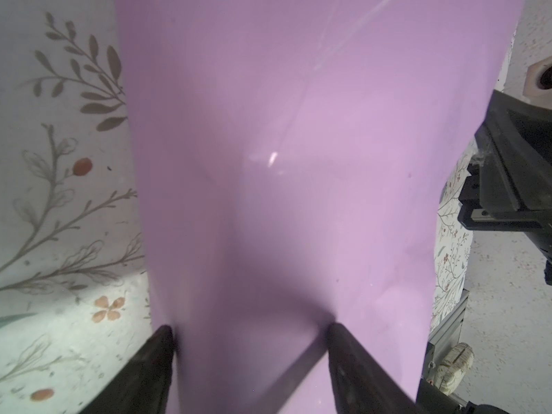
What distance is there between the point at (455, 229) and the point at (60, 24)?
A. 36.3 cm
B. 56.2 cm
B. 56.2 cm
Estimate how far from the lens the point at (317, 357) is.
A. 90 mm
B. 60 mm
A. 90 mm
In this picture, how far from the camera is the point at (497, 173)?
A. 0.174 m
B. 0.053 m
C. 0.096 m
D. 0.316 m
A. 0.174 m
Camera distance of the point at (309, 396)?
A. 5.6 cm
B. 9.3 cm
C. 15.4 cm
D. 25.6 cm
B. 9.3 cm
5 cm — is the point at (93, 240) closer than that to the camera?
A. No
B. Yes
A. No
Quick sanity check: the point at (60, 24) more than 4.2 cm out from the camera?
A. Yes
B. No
A. Yes
